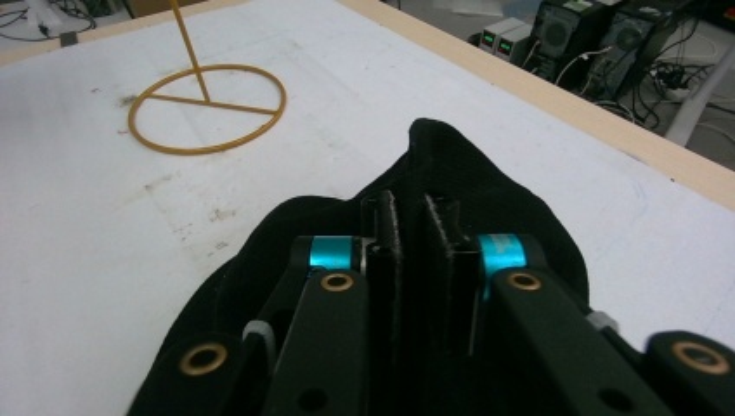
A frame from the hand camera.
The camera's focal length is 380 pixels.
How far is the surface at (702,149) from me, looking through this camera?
Estimated at 137.0 centimetres.
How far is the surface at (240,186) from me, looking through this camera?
Estimated at 31.3 centimetres.
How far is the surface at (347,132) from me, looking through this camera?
Estimated at 36.3 centimetres.
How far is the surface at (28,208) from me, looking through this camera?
Estimated at 29.5 centimetres.
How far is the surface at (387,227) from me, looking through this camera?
Estimated at 9.1 centimetres.
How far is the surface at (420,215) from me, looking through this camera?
Estimated at 10.1 centimetres.
